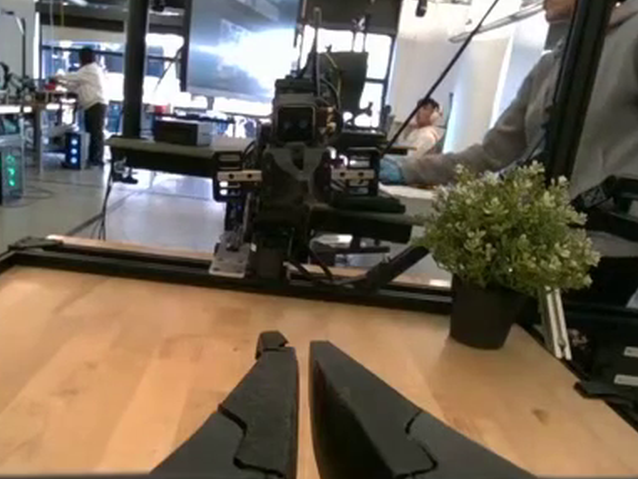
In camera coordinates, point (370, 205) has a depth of 1.155 meters.
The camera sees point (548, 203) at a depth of 0.617 meters.
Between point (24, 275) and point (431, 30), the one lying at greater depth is point (431, 30).
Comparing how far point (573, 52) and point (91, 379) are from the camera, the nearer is point (91, 379).
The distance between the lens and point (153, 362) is 0.518 meters.
